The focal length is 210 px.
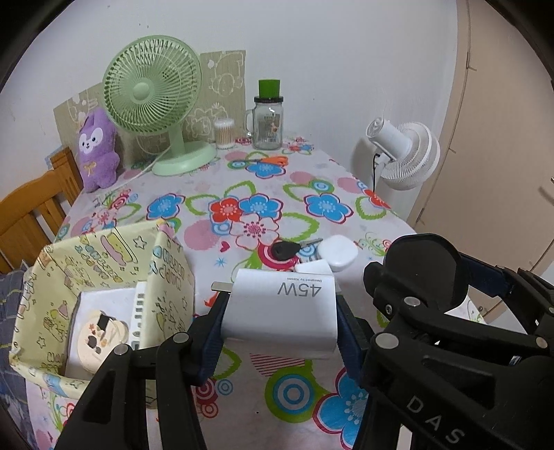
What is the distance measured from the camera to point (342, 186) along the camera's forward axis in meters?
0.400

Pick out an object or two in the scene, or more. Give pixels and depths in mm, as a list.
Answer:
- flowered table (311,194): 375 mm
- yellow patterned box (100,263): 173 mm

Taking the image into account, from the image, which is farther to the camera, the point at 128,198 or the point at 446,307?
the point at 128,198

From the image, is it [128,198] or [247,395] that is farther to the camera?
[128,198]

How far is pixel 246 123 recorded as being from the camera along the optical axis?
0.569m

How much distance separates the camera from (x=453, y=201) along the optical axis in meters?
0.874

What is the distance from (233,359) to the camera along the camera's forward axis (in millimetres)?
180

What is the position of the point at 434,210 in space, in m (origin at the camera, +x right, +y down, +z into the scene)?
(0.939, -0.189, 1.029)

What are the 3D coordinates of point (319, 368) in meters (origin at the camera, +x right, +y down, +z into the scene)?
(0.038, 0.121, 0.176)

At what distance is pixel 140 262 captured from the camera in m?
0.187

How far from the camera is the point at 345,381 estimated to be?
0.164 metres

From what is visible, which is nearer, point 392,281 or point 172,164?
point 392,281

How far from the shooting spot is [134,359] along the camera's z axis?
0.060 meters

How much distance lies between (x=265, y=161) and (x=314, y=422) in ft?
1.563

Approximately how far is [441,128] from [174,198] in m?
1.312

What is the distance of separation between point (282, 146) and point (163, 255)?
48.0cm

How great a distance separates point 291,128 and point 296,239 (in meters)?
0.504

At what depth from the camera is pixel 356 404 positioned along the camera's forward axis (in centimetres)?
14.7
